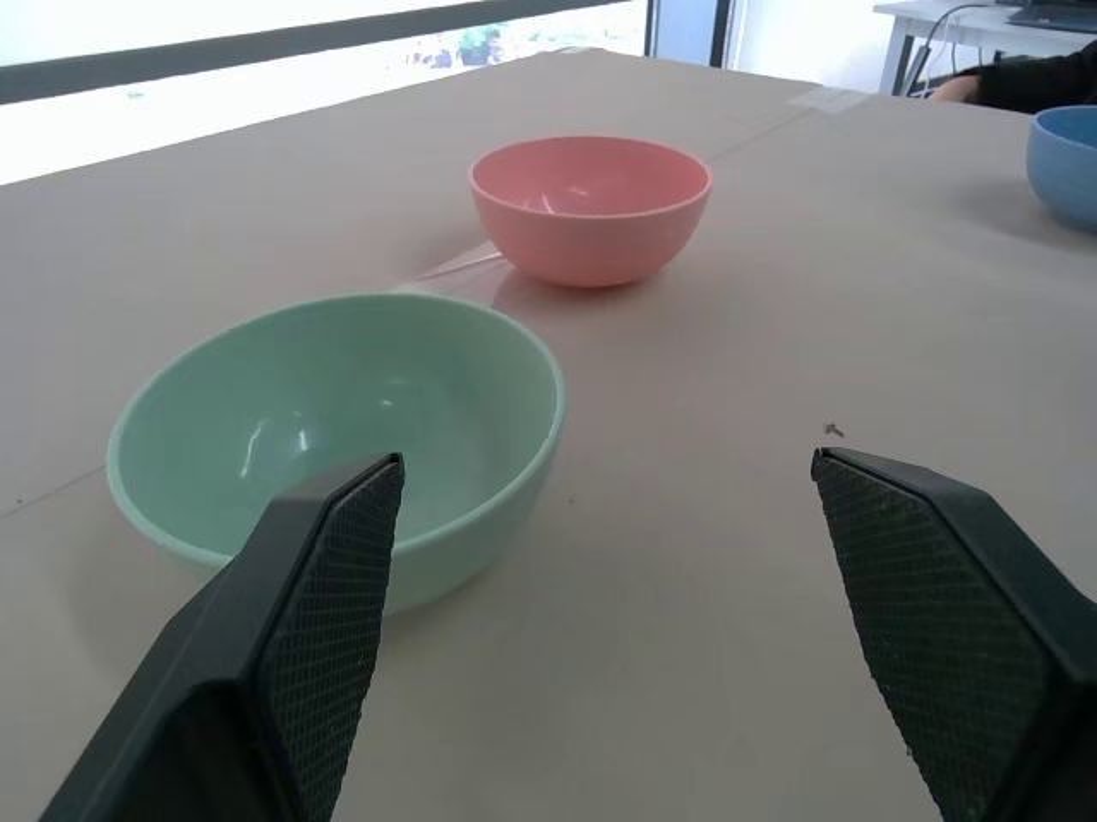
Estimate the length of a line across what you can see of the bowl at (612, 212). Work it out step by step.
Physical size ≈ 11.3 cm
Opposite edges: (479, 212), (701, 212)
Apparent size = 701 - 479 = 222 px
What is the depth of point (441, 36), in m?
1.039
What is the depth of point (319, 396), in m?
0.270
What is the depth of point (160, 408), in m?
0.223
